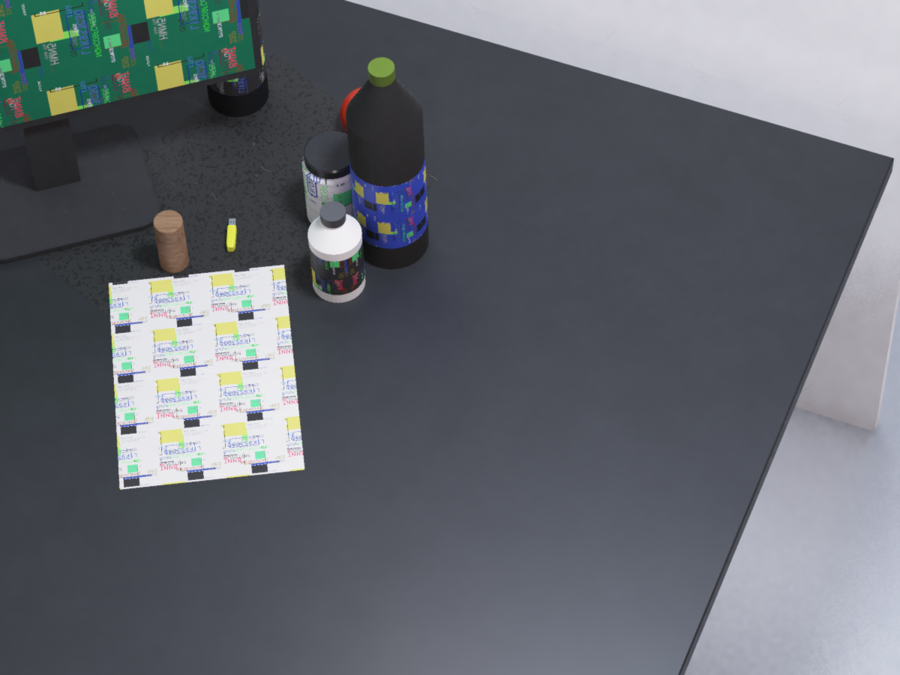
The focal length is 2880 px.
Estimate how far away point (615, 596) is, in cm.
316.2
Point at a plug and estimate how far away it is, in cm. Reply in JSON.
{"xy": [231, 235], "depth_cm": 346.0}
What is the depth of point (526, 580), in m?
3.177
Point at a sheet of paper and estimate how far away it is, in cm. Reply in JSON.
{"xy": [204, 377], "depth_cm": 335.1}
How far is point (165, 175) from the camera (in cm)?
353.4
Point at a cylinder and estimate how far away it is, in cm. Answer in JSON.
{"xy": [171, 241], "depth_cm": 339.5}
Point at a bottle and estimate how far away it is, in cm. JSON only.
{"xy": [336, 254], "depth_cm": 333.7}
